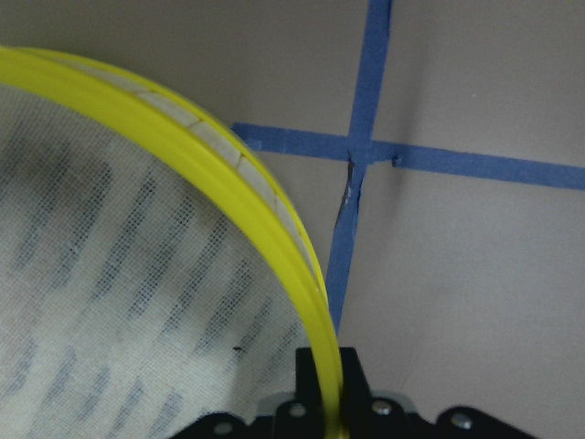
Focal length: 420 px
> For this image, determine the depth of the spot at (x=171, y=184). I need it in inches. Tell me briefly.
The spot at (x=171, y=184) appears at a camera distance of 5.9 in.
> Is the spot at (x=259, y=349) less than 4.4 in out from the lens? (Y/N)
N
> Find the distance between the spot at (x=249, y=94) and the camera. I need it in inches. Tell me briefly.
Along the camera's viewing axis, the spot at (x=249, y=94) is 6.3 in out.
